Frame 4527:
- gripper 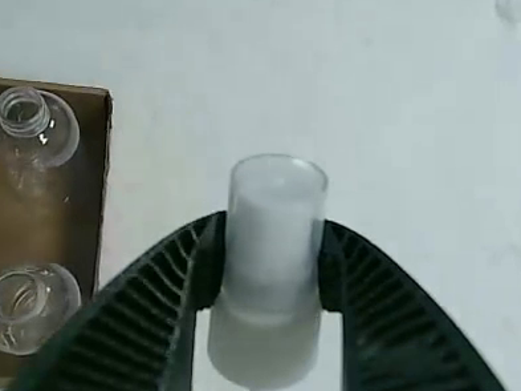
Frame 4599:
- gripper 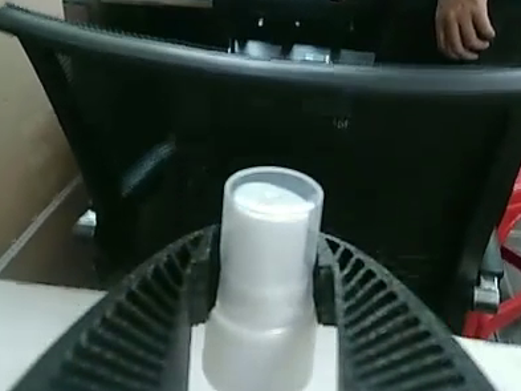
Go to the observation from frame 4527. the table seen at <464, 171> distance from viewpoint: 44.2 centimetres
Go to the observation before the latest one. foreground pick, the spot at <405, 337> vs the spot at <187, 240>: the spot at <405, 337>
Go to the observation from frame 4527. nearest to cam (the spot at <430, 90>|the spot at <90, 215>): the spot at <90, 215>
